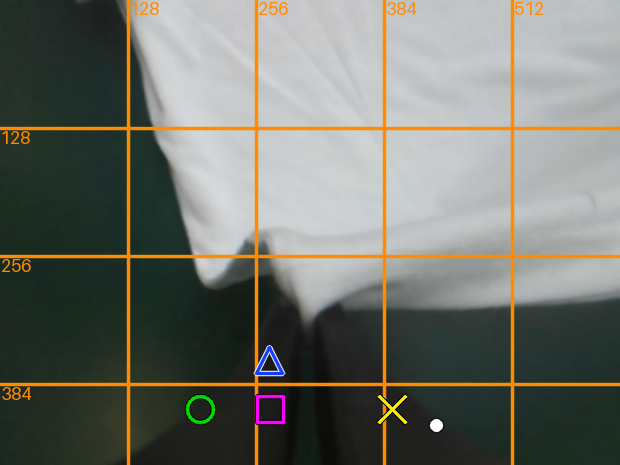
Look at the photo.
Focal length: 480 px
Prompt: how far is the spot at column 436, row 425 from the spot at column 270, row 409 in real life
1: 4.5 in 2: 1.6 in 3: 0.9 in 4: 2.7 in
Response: 3: 0.9 in

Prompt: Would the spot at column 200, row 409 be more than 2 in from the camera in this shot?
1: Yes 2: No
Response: 1: Yes

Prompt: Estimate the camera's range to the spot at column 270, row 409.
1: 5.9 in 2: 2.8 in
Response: 2: 2.8 in

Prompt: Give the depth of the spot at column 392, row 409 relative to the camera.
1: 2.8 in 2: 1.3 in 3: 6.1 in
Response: 1: 2.8 in

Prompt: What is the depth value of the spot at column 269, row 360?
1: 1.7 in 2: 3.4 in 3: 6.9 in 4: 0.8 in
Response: 2: 3.4 in

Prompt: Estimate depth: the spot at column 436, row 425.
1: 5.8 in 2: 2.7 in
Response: 2: 2.7 in

